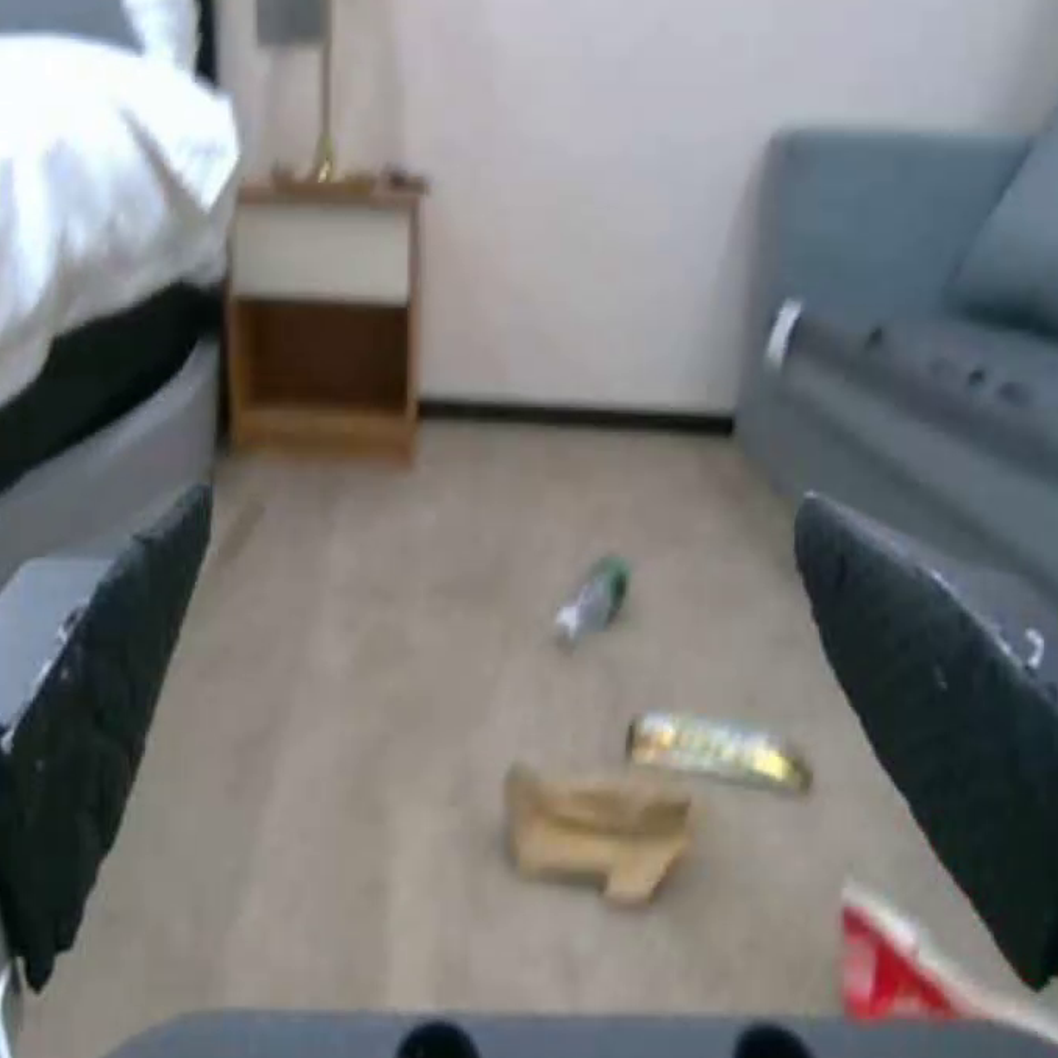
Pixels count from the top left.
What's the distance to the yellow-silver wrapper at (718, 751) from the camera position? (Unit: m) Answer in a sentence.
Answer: Looking through the camera, the yellow-silver wrapper at (718, 751) is about 0.915 m away.
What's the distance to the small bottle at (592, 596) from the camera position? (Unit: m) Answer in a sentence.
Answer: Looking through the camera, the small bottle at (592, 596) is about 1.146 m away.
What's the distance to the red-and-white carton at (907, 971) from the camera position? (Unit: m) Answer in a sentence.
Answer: Looking through the camera, the red-and-white carton at (907, 971) is about 0.603 m away.
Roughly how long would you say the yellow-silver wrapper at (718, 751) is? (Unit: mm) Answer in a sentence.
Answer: End to end, the yellow-silver wrapper at (718, 751) spans about 210 mm.
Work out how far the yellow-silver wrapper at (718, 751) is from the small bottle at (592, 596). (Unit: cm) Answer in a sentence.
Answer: Measured point to point, the yellow-silver wrapper at (718, 751) and the small bottle at (592, 596) are 28.2 cm apart.
